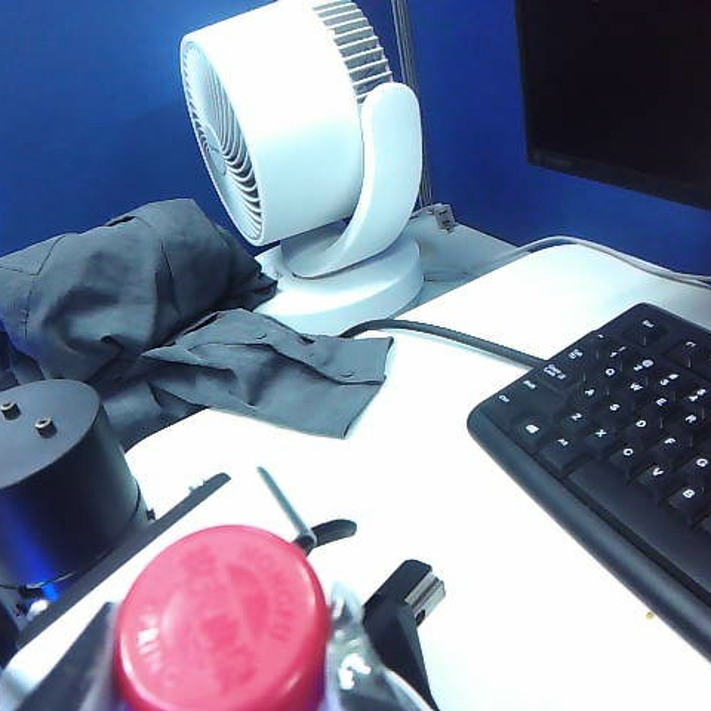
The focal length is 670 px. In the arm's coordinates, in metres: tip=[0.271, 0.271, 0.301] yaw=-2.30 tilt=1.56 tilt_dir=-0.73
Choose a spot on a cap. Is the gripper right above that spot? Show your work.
Cap: at (222, 613)
Going straight down, the gripper lands at: (224, 615)
Error right in the image ≈ 0.002 m
Error up in the image ≈ -0.004 m
Image right, in the arm's axes = (cos(yaw), sin(yaw)) = (cos(-2.30), sin(-2.30)) = (-0.666, -0.746)
Image up, in the arm's axes = (-sin(yaw), cos(yaw)) = (0.746, -0.666)
Move = error right × image right + error up × image up = 0.002 × (-0.666, -0.746) + (-0.004) × (0.746, -0.666) = (-0.004, 0.001) m
Target = tip + move = (0.271, 0.271) + (-0.004, 0.001) = (0.267, 0.272) m
Distance to move = √((-0.004)² + 0.001²) = 0.004 m
Lined up (within 0.02 m)? 0.004 < 0.02, so yes
